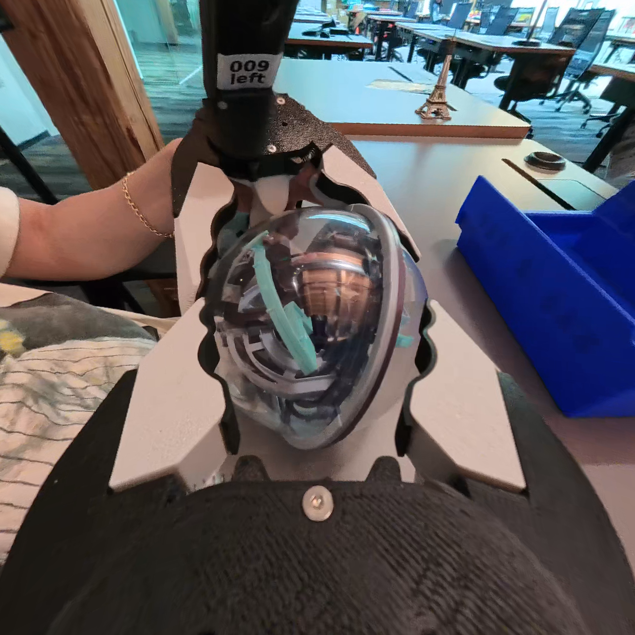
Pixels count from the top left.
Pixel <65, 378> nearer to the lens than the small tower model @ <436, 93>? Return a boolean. true
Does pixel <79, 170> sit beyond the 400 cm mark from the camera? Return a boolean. false
